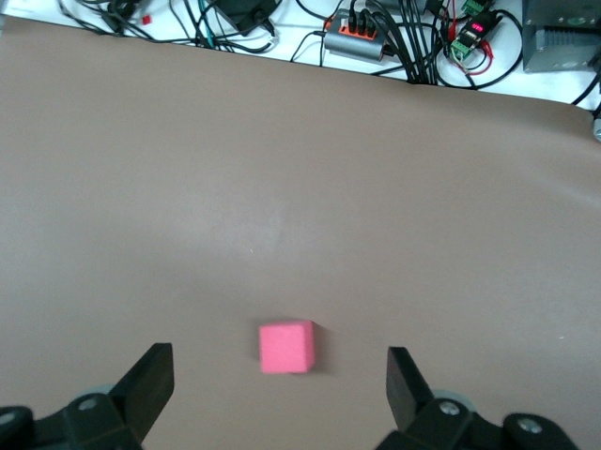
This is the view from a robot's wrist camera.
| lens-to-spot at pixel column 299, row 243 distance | 54.8 cm. |
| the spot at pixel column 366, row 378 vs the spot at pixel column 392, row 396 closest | The spot at pixel column 392, row 396. |
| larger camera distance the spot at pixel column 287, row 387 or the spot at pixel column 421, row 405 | The spot at pixel column 287, row 387. |
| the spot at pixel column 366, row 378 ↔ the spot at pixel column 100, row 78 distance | 70.4 cm. |
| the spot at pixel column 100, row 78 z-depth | 68.1 cm. |
